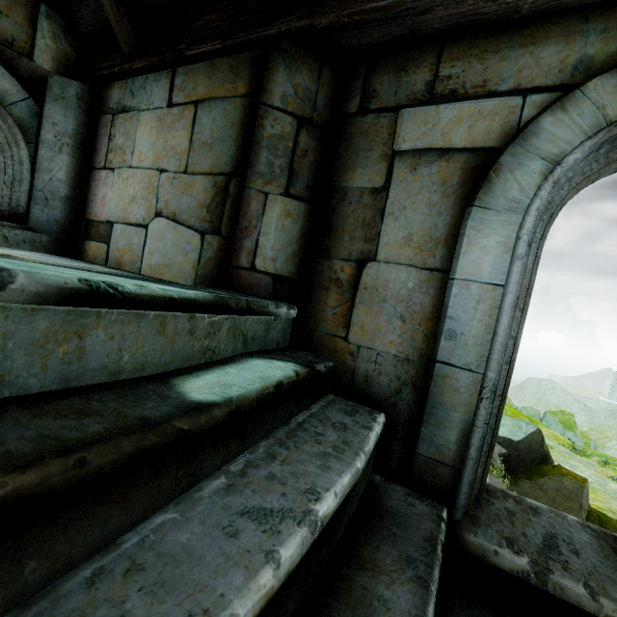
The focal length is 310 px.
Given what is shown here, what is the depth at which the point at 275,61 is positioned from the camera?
1734 millimetres

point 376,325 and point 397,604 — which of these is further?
point 376,325

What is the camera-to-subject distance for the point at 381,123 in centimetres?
175

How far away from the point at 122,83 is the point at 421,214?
8.46ft

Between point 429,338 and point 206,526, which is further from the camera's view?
point 429,338

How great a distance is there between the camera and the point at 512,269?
139cm

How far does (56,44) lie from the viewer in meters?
2.53

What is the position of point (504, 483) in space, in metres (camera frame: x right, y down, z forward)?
(7.56, 6.74, 11.89)

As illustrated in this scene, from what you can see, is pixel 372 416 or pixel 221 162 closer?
pixel 372 416

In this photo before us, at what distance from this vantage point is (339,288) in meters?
1.83

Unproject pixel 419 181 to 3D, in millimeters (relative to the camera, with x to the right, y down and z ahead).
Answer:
(592, -674, 1641)

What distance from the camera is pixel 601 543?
1491 millimetres

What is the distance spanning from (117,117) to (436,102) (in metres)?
2.41

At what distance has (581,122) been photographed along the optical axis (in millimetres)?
1321

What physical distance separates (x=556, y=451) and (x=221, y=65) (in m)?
40.5

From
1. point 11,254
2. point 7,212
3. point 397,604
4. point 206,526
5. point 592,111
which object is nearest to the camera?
point 206,526

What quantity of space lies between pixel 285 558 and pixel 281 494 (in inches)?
7.3

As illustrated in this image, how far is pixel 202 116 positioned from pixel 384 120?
3.87 feet

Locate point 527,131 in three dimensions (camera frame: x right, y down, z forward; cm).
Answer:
(100, -81, 141)

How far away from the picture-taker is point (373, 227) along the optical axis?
1746 millimetres

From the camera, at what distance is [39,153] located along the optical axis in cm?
244

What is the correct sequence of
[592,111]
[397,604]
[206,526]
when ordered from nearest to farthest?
[206,526]
[397,604]
[592,111]

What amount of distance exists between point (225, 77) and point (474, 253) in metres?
1.85
